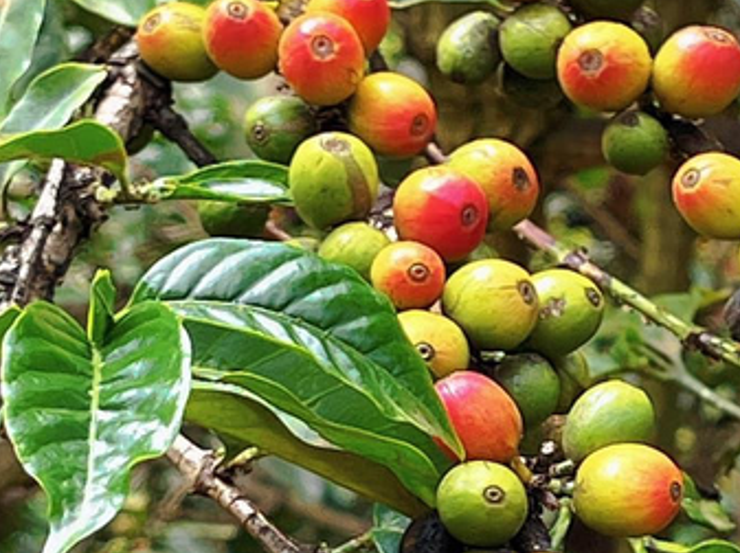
Question: Can you estimate how wide the coffee cherry at (629, 490) actually is?
Answer: 1.4cm

Question: Range to the coffee cherry at (629, 490)?
(a) 4.4cm
(b) 8.8cm
(c) 36.5cm
(d) 18.0cm
Answer: (c)

